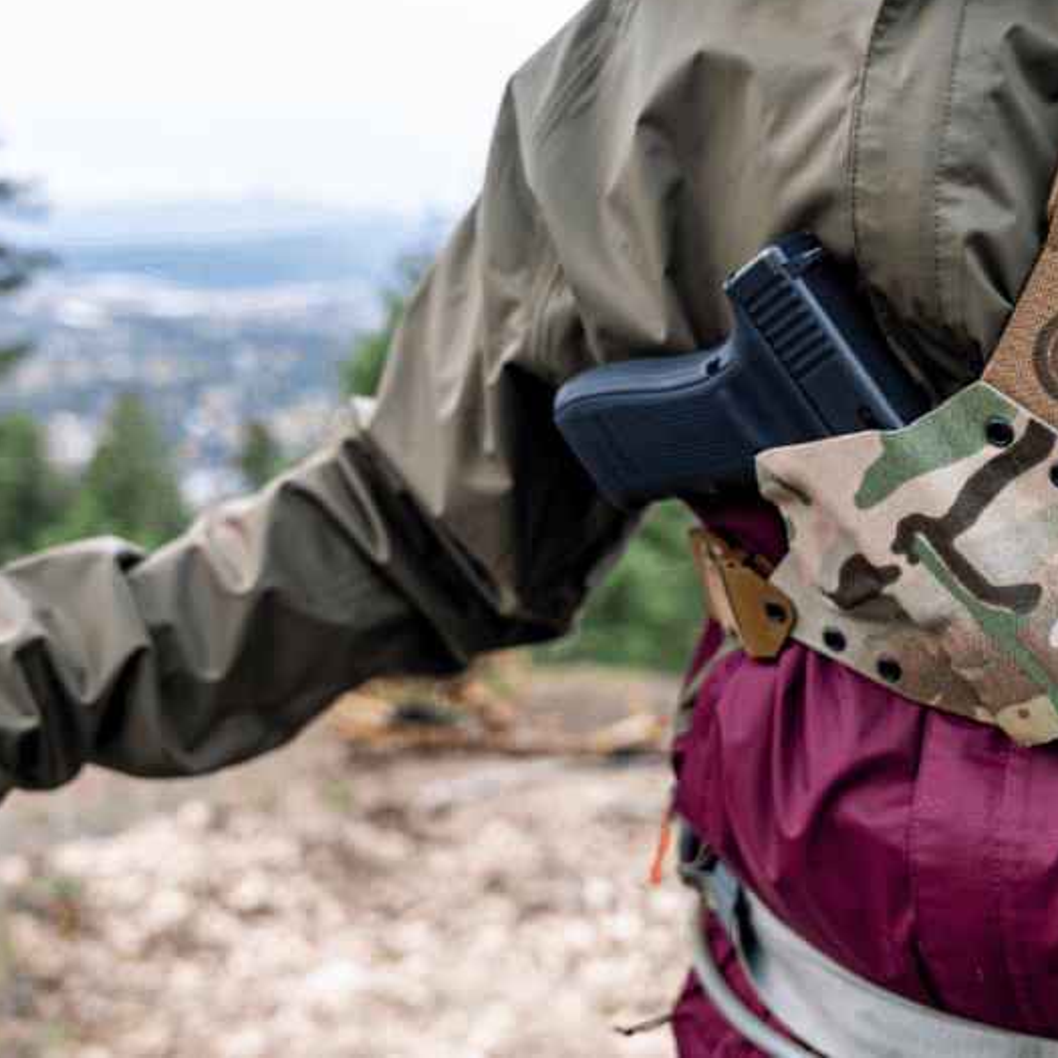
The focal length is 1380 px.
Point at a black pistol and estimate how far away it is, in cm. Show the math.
Position in the image: (740, 387)
Endpoints: (579, 458), (873, 329)
Size in pixels = sqrt((873 - 579)^2 + (458 - 329)^2) = 321 px
Real size: about 11.6 cm
Depth = focal length * real size / size in pixels = 1380 * 11.6 / 321 = 49.9 cm
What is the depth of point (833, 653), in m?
0.504
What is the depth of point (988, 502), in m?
0.457
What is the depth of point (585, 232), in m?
0.535
